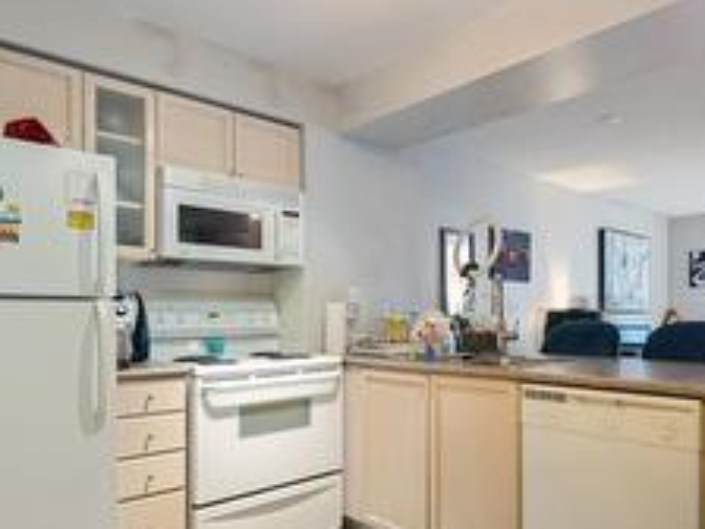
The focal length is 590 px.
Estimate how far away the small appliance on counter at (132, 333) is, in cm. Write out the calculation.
Endpoints: (131, 290), (135, 365)
Physical size ~ 33.1 cm
Apparent size = sqrt((135 - 131)**2 + (365 - 290)**2) = 75 px
Distance = focal length * physical size / apparent size = 590 * 33.1 / 75 = 260.4 cm
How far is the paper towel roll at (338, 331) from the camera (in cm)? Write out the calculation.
Endpoints: (336, 301), (336, 355)
Physical size ~ 30.5 cm
Apparent size = 355 - 301 = 54 px
Distance = focal length * physical size / apparent size = 590 * 30.5 / 54 = 333.2 cm
